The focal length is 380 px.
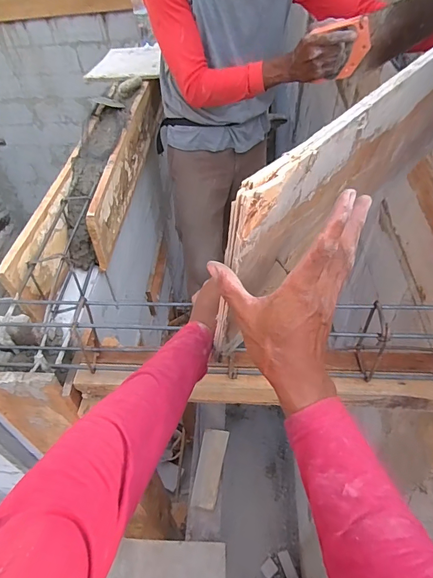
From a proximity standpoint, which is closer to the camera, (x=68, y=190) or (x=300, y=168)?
(x=300, y=168)

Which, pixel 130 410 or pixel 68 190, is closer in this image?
pixel 130 410

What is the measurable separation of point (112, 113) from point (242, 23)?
0.436 metres

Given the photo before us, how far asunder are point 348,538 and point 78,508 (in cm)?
20.9

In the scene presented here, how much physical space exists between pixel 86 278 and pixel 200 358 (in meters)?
0.497

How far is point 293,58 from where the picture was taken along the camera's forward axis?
901 mm

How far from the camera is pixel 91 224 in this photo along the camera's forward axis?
2.697 ft

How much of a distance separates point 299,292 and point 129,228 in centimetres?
95.0

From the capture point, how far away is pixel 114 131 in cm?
109.7

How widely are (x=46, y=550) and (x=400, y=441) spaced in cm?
111.0

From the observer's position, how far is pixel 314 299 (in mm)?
337

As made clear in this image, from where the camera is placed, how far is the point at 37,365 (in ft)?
2.292

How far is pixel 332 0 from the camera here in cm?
95.2

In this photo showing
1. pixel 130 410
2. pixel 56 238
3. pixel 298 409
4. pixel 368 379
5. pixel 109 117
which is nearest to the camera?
pixel 298 409

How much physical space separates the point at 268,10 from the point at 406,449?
1239 millimetres

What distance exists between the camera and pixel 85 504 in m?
0.299

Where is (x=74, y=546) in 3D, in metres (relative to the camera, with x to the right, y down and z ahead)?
(-0.105, 0.190, 0.272)

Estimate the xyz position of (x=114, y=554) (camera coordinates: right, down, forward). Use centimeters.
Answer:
(-8.7, 22.4, 31.3)

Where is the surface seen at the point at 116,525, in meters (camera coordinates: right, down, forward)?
(-0.087, 0.205, 0.322)

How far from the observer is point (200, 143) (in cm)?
121.9

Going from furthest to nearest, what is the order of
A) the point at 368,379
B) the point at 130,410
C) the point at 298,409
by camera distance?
the point at 368,379
the point at 130,410
the point at 298,409

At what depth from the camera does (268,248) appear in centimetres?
40.6

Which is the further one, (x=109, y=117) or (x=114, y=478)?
(x=109, y=117)
